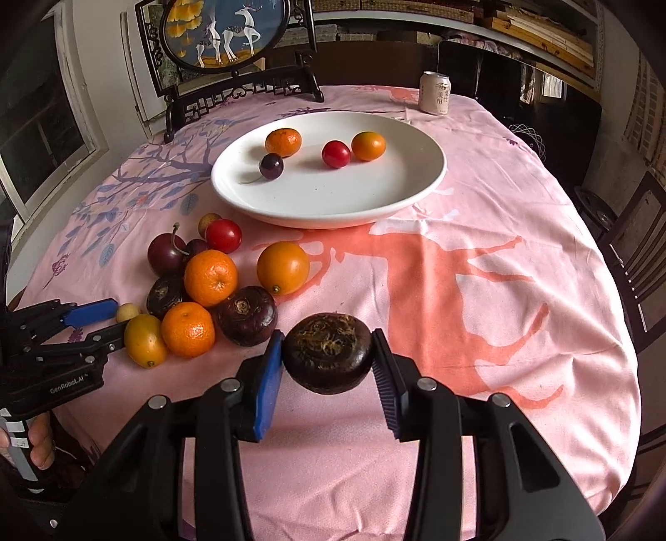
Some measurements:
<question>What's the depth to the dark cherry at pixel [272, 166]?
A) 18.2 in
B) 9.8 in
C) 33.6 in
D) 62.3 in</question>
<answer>B</answer>
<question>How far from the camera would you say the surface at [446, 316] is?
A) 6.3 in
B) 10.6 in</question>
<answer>A</answer>
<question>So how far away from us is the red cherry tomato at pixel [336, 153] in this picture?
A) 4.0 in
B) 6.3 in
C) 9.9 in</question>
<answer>C</answer>
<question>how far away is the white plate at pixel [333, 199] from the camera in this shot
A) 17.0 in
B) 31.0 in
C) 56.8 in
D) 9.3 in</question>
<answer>D</answer>
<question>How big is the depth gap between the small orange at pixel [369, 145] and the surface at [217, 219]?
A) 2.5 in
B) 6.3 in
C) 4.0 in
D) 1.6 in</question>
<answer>D</answer>
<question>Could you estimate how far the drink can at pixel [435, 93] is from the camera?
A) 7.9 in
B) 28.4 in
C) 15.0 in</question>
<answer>C</answer>
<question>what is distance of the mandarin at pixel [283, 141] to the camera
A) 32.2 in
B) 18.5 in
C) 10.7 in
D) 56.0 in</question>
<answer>C</answer>
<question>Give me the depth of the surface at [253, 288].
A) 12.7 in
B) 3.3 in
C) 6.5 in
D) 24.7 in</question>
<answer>C</answer>
